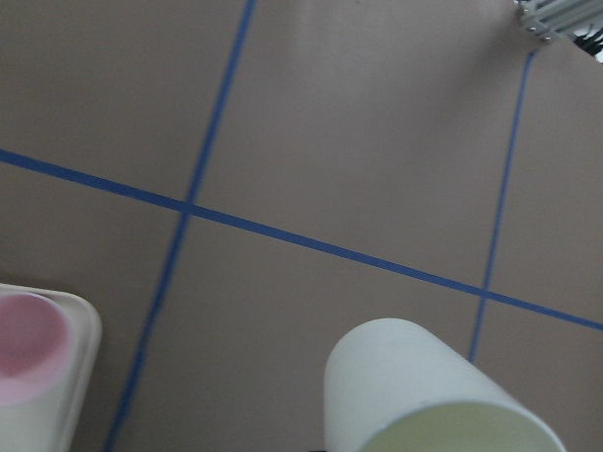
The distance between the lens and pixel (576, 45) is 70.5 centimetres.
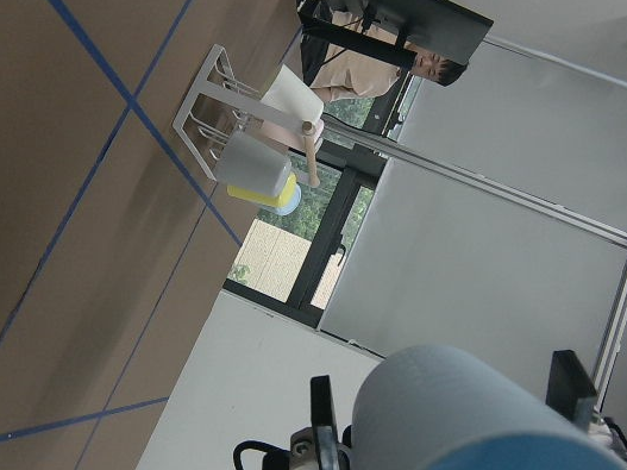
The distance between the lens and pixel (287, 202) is 81.9 centimetres.
